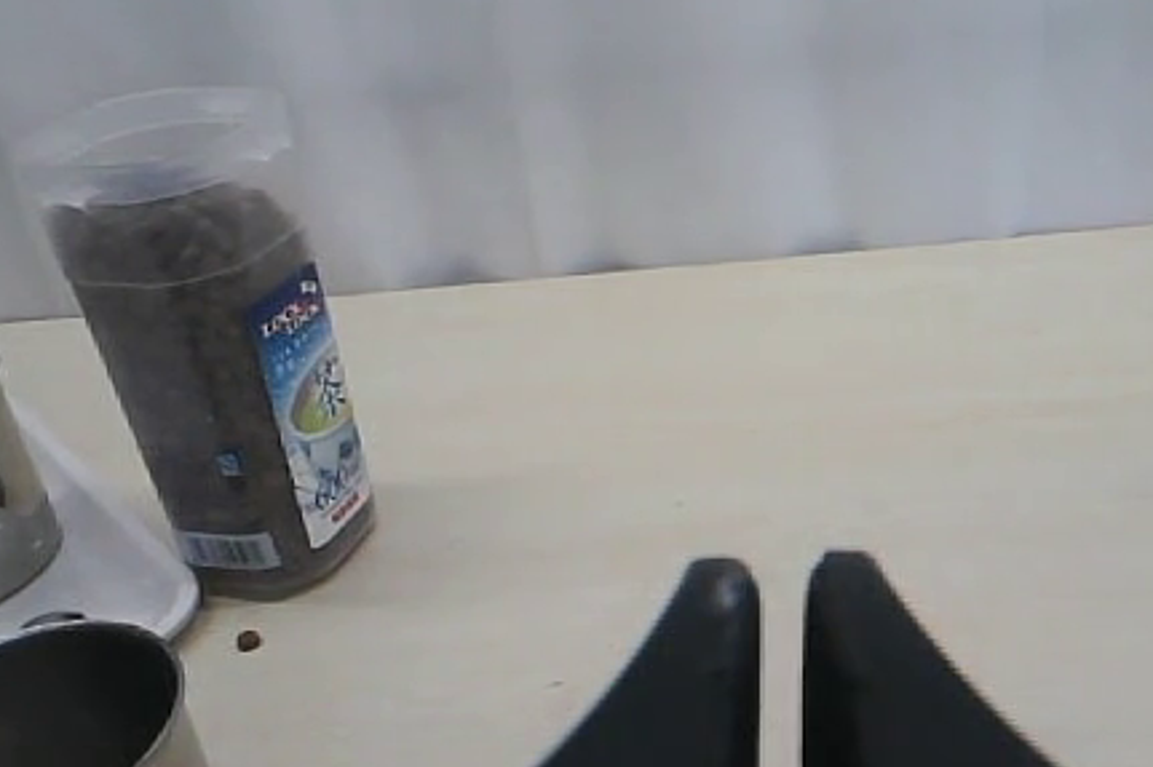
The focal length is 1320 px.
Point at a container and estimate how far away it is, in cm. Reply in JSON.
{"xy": [193, 276], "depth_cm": 41.5}
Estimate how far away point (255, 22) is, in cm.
65.8
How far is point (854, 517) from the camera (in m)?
0.492
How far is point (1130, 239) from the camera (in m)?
0.691
